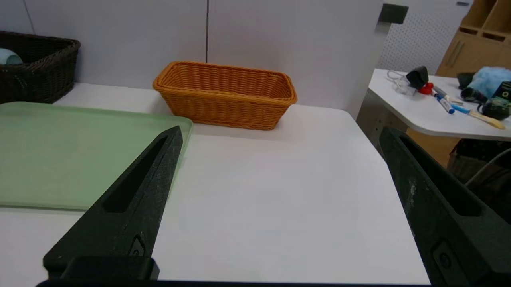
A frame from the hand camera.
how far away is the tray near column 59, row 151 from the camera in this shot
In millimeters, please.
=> 428 millimeters
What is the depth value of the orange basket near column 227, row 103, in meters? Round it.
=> 0.52 meters
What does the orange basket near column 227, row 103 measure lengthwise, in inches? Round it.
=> 11 inches
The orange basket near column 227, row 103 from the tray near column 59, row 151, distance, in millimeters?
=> 301 millimeters
